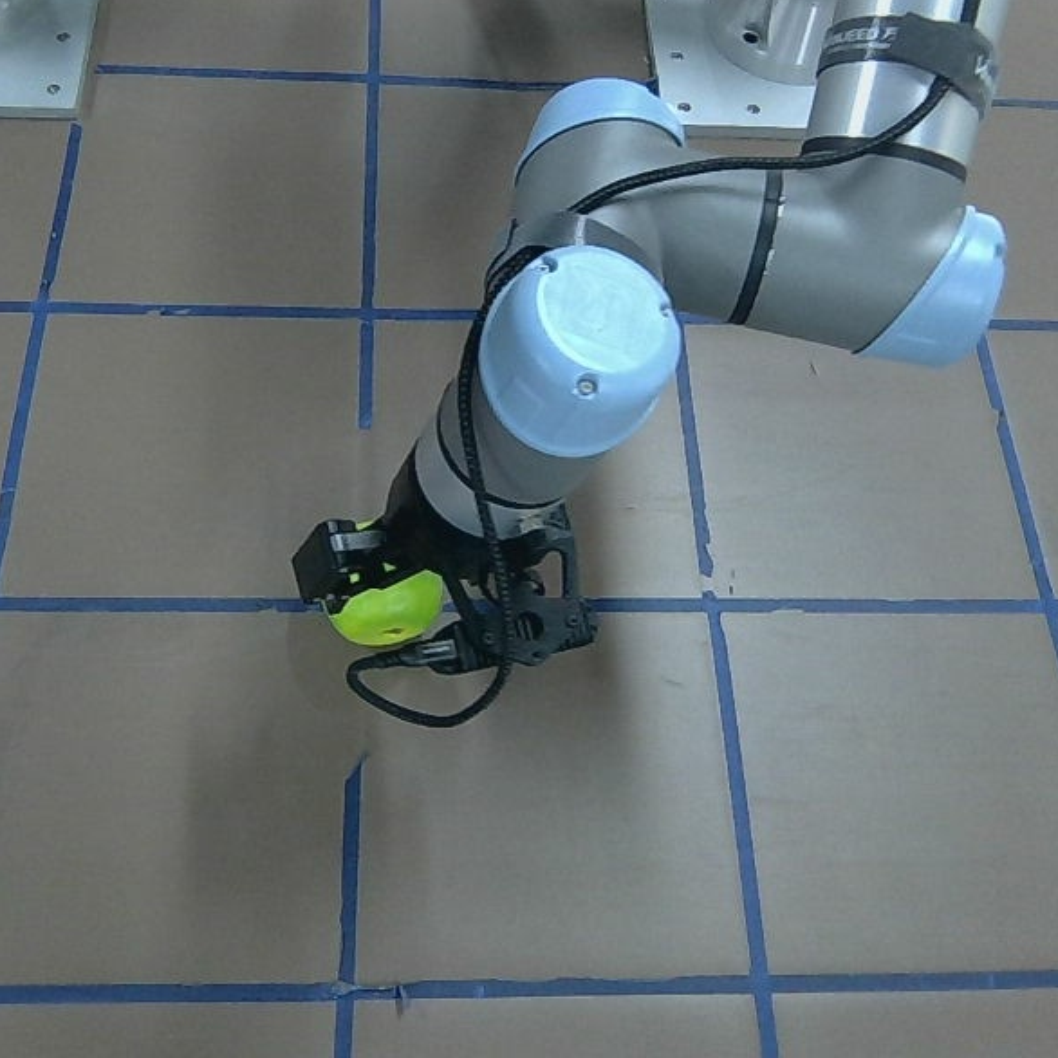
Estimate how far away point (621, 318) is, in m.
0.501
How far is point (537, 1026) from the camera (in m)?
0.728
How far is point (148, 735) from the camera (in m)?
0.804
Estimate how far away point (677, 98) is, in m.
1.082
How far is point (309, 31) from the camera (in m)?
1.113
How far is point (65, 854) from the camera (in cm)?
76.8
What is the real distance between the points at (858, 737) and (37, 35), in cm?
86.9
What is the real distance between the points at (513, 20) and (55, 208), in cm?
43.7
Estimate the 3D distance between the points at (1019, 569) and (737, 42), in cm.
50.2
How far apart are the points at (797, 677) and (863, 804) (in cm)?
8.8
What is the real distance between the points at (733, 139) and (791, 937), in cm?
63.8
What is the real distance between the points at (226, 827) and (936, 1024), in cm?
43.8
